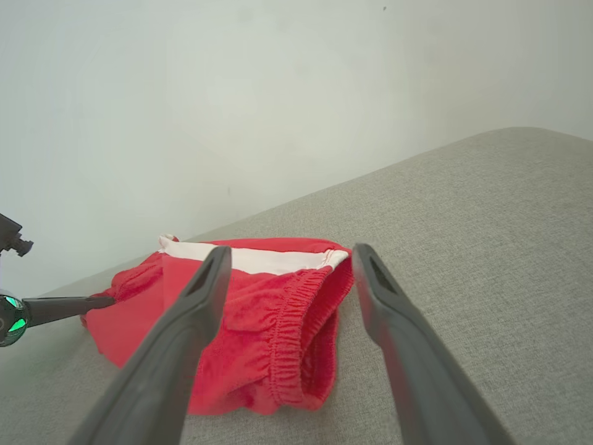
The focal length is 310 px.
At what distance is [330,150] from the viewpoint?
2.024 feet

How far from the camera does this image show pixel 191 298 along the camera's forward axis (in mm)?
84

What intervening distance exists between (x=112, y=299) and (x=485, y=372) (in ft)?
1.243

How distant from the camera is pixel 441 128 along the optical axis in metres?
0.601

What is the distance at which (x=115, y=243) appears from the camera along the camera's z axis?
2.268 feet

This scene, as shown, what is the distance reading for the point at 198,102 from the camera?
0.576 metres

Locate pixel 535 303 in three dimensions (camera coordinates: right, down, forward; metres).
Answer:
(0.153, 0.051, 0.184)

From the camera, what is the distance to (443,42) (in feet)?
1.781

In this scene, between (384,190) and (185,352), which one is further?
(384,190)

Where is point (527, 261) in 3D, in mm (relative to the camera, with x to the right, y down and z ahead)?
(168, 28, 212)

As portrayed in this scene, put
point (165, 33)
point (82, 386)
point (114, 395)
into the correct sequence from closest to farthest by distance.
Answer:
1. point (114, 395)
2. point (82, 386)
3. point (165, 33)

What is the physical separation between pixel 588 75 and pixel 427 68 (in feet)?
1.044

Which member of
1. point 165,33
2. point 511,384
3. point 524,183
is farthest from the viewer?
point 165,33

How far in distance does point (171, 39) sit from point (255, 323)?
54.8 cm

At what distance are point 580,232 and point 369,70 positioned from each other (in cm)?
45.0

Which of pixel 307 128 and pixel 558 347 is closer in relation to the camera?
pixel 558 347

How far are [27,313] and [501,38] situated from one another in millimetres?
790

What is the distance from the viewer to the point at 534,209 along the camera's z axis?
0.835ft

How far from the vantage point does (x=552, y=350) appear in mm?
158

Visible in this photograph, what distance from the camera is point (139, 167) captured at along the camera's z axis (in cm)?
62.1

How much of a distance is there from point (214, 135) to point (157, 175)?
0.482 feet

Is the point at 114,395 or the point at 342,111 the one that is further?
the point at 342,111

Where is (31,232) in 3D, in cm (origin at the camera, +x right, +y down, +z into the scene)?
(-59.9, 2.2, 67.3)
